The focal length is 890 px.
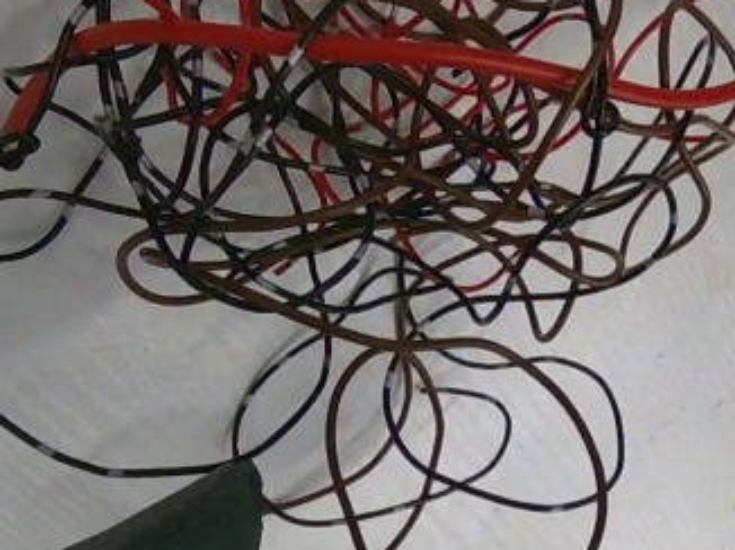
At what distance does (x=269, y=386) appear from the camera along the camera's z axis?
0.210m

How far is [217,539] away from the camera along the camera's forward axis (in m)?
0.129

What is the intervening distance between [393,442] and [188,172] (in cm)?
8.7

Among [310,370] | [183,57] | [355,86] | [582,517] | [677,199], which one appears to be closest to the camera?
[183,57]

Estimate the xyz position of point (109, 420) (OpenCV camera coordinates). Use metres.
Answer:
(-0.055, 0.032, 0.198)

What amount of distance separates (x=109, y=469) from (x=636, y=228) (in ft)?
0.478

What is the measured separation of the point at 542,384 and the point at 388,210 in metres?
0.079

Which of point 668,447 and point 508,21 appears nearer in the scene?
point 508,21

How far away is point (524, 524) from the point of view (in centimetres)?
25.6

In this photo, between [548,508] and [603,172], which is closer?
[603,172]

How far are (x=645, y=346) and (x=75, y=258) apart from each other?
6.11 inches

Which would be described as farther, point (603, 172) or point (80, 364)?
point (603, 172)

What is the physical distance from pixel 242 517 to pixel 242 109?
3.03 inches

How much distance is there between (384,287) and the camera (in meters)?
0.214

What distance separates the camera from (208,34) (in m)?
0.145

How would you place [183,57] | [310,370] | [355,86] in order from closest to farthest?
1. [183,57]
2. [355,86]
3. [310,370]

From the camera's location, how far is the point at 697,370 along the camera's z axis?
0.265 m

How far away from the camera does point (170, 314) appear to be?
0.645 feet

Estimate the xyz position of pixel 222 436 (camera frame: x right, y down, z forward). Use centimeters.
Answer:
(-3.3, 3.8, 21.0)

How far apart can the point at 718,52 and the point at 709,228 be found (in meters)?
0.049

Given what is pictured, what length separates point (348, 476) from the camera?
226 millimetres

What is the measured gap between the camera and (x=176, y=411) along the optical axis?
20.4 centimetres

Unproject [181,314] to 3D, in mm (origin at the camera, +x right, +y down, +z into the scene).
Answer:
(-39, 9, 198)
